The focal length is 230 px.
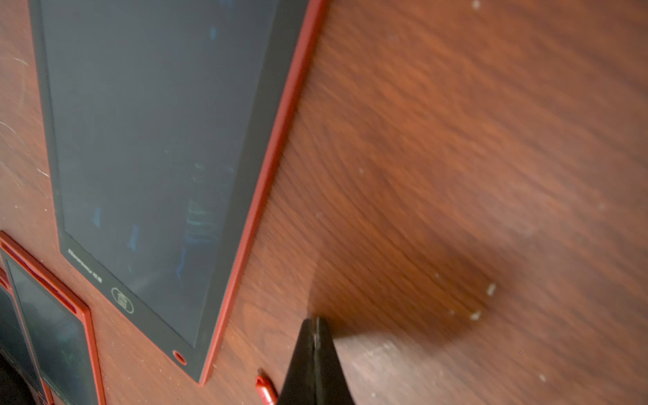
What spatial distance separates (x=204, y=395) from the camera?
14.5 cm

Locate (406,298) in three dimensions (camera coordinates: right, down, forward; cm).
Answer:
(2.6, 2.8, 7.5)

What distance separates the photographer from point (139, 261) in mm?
129

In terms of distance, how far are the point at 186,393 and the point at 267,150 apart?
17.2 cm

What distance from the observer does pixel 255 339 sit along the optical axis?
11.0cm

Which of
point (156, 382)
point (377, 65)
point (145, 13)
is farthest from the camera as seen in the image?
point (156, 382)

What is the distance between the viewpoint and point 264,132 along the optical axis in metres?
0.075

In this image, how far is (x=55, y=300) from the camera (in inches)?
7.81

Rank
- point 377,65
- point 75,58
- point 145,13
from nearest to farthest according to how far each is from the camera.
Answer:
point 377,65, point 145,13, point 75,58

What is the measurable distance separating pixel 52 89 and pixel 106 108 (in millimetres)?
44

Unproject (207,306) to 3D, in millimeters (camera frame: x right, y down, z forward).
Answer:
(-58, 48, 115)

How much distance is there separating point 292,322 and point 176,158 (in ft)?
0.263

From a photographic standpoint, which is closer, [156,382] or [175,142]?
[175,142]

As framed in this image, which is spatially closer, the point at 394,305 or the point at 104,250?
the point at 394,305

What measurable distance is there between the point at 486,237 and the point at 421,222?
0.016 m

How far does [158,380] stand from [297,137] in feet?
0.655

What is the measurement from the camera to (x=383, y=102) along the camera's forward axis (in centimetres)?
6.3

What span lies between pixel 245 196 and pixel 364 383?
8.2 centimetres

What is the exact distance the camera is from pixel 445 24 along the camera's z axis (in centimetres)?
5.4

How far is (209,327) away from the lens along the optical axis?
118 millimetres

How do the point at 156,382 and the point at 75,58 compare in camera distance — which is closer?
the point at 75,58

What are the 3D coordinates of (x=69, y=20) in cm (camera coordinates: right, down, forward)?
(-11.0, -7.3, 9.7)

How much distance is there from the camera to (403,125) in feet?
0.205
